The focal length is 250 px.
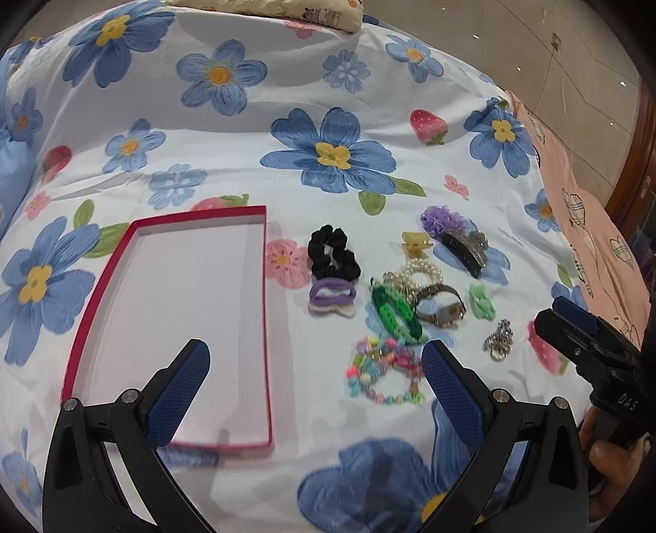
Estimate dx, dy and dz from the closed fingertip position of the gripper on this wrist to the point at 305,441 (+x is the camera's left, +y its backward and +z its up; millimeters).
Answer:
(8, -34, -99)

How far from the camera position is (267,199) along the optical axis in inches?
14.60

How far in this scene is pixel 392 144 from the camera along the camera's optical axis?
535 millimetres

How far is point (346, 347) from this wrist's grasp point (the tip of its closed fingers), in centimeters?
11.5

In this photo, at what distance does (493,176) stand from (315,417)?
0.693 metres

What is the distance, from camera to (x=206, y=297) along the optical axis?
255 mm

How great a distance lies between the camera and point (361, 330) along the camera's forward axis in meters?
0.249

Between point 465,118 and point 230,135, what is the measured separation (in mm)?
599

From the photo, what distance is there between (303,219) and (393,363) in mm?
225

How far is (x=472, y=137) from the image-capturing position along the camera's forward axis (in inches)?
20.83

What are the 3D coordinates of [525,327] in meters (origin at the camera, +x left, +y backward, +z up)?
(-0.305, -0.266, -0.084)

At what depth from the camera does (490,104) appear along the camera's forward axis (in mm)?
486

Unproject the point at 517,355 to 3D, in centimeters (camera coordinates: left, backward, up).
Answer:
(-25.9, -23.4, -11.0)

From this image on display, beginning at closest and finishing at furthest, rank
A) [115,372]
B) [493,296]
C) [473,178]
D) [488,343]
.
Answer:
1. [115,372]
2. [488,343]
3. [493,296]
4. [473,178]

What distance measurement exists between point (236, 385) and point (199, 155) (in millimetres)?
412

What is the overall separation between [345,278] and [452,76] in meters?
0.667

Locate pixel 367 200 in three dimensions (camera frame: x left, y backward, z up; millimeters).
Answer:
(-83, -394, 112)

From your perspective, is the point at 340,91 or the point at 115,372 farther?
the point at 340,91

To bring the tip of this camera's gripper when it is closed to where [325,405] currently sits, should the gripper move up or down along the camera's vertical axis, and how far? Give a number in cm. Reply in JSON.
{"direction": "down", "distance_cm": 7.9}

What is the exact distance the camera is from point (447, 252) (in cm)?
35.8

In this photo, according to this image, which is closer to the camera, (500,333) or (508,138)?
(500,333)

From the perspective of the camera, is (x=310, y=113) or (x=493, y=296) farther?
(x=310, y=113)

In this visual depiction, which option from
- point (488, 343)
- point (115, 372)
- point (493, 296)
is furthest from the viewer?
point (493, 296)

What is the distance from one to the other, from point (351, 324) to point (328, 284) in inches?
1.86

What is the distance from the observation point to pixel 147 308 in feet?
0.766

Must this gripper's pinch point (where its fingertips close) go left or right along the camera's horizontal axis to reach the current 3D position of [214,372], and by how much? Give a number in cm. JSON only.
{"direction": "left", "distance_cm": 9.0}

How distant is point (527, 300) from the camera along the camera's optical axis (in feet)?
1.011
